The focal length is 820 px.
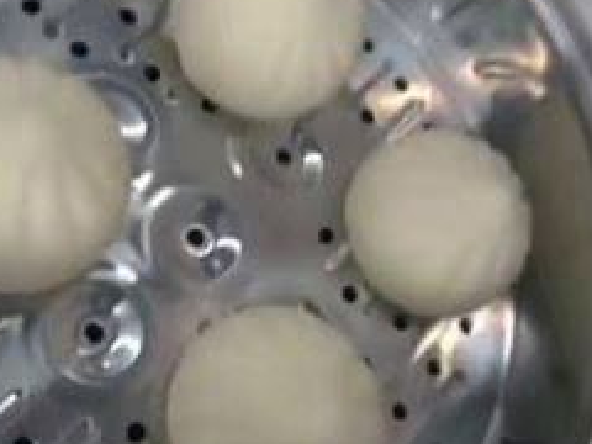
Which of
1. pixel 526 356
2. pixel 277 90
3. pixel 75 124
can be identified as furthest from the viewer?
pixel 526 356

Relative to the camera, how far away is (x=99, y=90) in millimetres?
302

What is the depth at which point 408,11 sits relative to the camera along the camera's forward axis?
1.141 feet

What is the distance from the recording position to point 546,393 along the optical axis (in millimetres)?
311

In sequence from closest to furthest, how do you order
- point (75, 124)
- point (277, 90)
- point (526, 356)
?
point (75, 124)
point (277, 90)
point (526, 356)

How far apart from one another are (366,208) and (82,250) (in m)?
0.109

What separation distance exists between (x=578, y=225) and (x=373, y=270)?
0.082 meters

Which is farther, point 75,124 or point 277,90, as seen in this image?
point 277,90

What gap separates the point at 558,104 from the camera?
0.319m

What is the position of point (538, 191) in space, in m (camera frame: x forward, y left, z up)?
(0.325, -0.097, 0.012)

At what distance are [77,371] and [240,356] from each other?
60 millimetres

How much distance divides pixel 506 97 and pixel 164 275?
157mm

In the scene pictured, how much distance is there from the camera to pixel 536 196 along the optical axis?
325 mm

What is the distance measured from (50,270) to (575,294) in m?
0.193

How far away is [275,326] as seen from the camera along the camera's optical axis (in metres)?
0.266

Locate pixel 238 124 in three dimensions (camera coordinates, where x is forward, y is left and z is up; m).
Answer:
(0.319, 0.022, 0.037)

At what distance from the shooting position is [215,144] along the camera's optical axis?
1.029 feet

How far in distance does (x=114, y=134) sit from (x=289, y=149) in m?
0.086

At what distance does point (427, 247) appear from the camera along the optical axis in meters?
0.295

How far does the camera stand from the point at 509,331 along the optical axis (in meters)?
0.331

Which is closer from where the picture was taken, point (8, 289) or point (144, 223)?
point (8, 289)

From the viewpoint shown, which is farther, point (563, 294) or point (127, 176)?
point (563, 294)

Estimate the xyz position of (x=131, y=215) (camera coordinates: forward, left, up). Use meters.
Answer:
(0.292, 0.059, 0.002)
